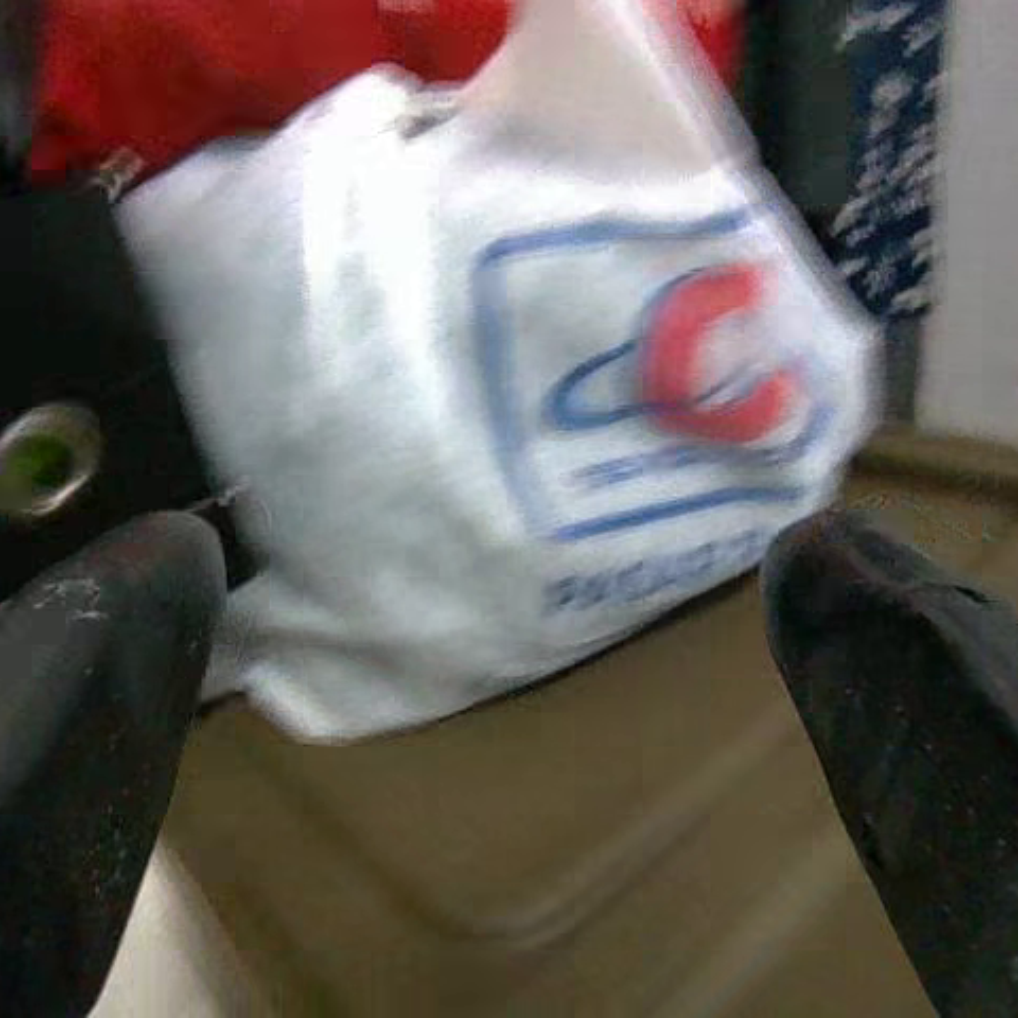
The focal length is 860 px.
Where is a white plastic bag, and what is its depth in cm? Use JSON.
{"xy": [586, 382], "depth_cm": 27.6}
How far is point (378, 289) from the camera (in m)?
0.276
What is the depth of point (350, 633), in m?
0.272
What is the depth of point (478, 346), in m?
0.272
